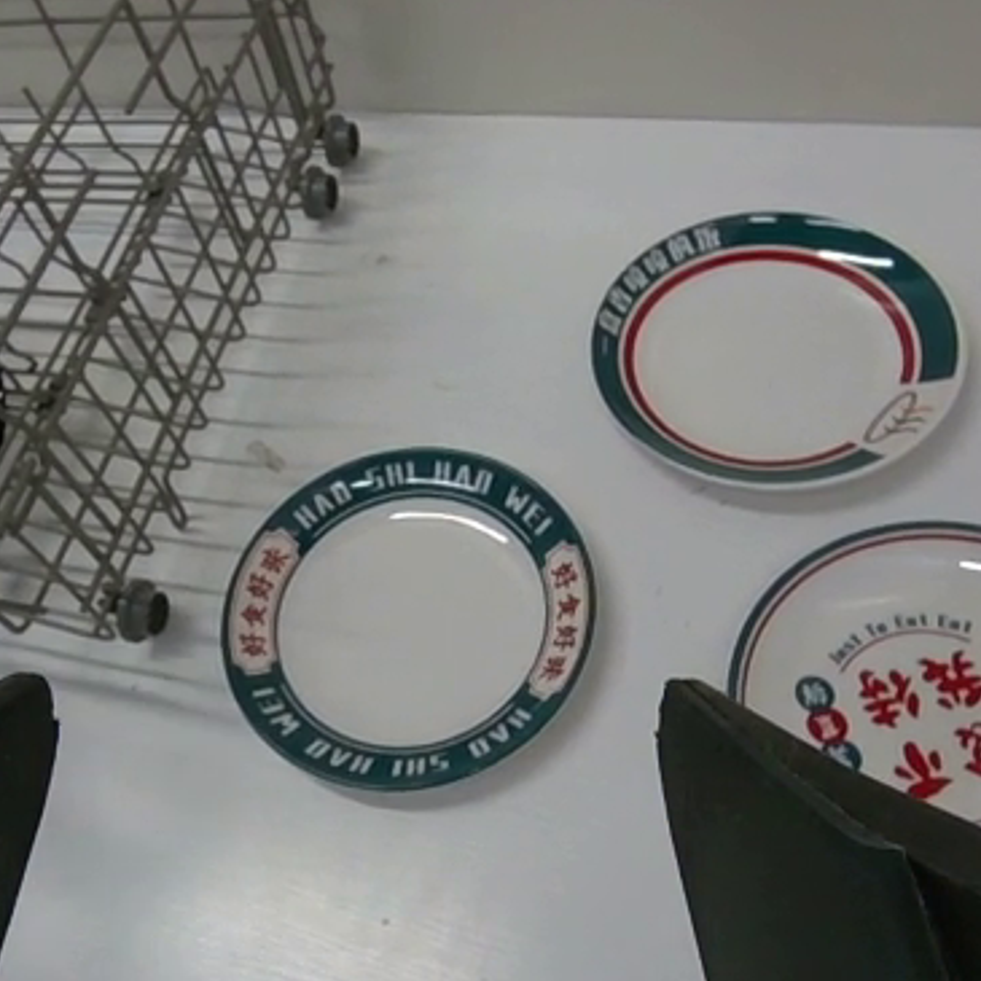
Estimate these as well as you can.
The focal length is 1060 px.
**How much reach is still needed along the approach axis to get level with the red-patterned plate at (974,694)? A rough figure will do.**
19 cm.

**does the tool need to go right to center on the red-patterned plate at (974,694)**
Yes.

